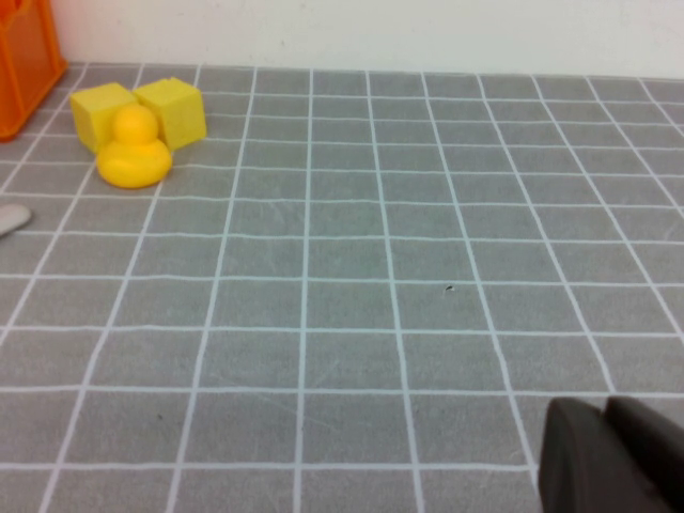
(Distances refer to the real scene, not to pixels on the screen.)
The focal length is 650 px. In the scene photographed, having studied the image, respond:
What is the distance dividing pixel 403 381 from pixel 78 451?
14.8 cm

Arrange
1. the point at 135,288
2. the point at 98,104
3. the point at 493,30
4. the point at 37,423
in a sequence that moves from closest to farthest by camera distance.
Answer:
the point at 37,423 < the point at 135,288 < the point at 98,104 < the point at 493,30

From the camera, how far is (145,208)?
406 mm

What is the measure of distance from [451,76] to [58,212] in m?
0.35

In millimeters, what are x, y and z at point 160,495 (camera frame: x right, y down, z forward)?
(-72, 91, 263)

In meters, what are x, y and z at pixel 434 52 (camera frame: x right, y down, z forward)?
(0.083, -0.191, 0.571)

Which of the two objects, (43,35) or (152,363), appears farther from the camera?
(43,35)

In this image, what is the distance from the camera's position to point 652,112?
1.794 ft

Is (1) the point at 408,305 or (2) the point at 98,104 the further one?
(2) the point at 98,104

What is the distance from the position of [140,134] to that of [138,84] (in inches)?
5.43

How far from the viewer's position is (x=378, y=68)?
57.6cm

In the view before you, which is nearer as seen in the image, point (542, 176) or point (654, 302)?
point (654, 302)

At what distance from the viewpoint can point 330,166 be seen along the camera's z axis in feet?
1.49

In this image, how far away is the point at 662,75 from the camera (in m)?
0.60

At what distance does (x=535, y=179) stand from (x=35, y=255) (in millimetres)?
327

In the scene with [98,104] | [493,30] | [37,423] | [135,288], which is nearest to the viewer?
[37,423]

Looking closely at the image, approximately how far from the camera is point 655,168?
1.575ft

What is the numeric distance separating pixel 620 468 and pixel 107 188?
38.7 cm

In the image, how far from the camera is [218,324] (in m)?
0.34

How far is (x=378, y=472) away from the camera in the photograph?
10.84 inches

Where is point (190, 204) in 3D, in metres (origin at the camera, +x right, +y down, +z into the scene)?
(-0.095, -0.042, 0.412)

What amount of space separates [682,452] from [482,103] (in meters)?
0.48

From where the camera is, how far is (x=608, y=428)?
0.334 ft
